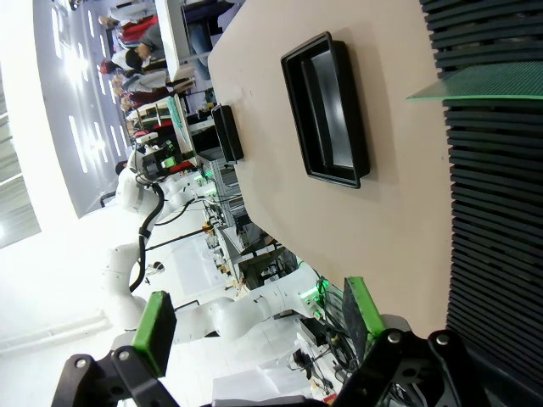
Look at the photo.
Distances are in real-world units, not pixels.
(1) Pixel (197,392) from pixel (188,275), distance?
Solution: 1.33 m.
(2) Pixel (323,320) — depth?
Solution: 1.04 m.
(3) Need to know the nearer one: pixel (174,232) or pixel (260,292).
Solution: Pixel (260,292).
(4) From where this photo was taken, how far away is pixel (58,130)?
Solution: 3.43 m.
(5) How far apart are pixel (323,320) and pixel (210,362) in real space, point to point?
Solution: 2.68 m.
